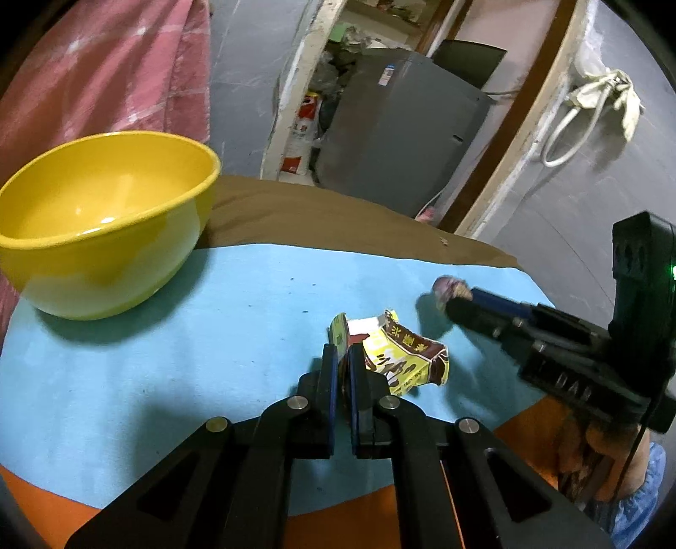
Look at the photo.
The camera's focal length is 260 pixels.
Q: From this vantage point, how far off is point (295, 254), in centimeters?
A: 16.8 centimeters
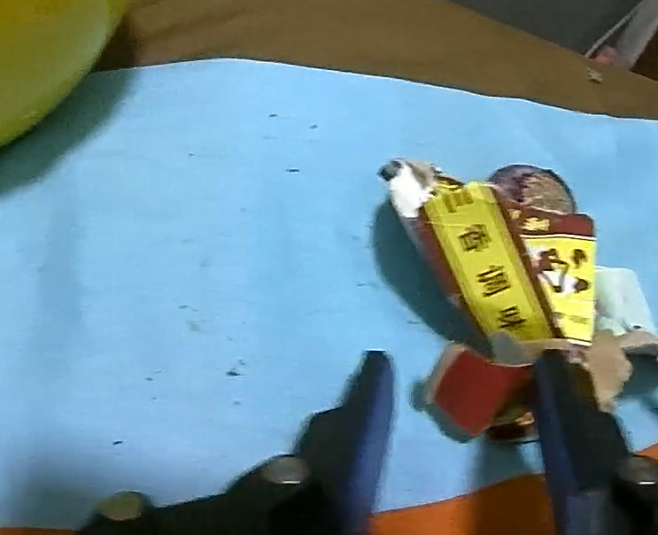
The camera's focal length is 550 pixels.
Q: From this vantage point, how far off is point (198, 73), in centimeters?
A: 17.9 centimeters
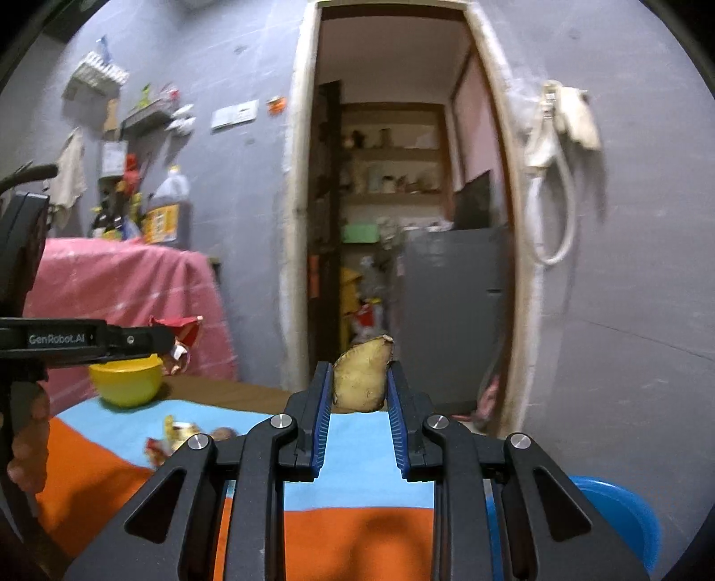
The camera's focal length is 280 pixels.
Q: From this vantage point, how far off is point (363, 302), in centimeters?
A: 176.3 centimeters
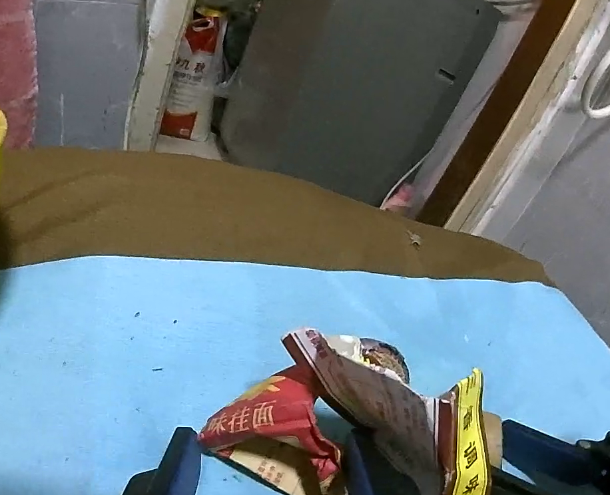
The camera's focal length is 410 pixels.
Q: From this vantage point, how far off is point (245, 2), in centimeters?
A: 128.1 centimeters
